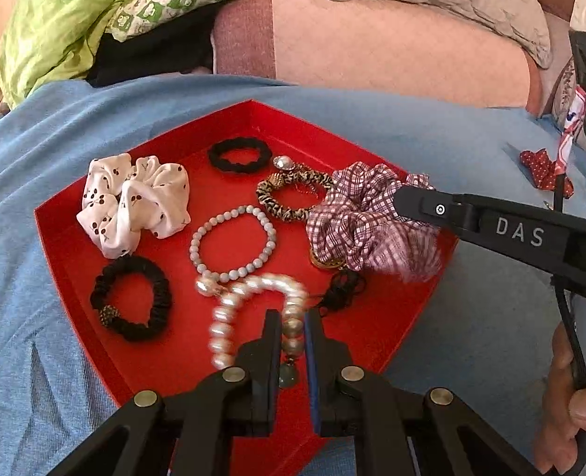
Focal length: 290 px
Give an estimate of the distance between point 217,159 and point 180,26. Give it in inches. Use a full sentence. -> The vector from point 217,159 to point 180,26 has a length of 14.0 in.
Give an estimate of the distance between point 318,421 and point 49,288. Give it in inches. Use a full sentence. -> The vector from point 318,421 to point 49,288 has a length of 8.0 in.
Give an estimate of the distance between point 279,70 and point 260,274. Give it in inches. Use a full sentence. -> The vector from point 279,70 to point 260,274 has a length of 15.5 in.
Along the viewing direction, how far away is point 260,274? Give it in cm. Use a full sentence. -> Point 260,274 sits 17.7 cm from the camera.
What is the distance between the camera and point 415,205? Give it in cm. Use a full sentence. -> The camera is separated from point 415,205 by 15.3 cm.
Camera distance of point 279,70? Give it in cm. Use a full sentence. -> Measured from the camera, point 279,70 is 42.5 cm away.
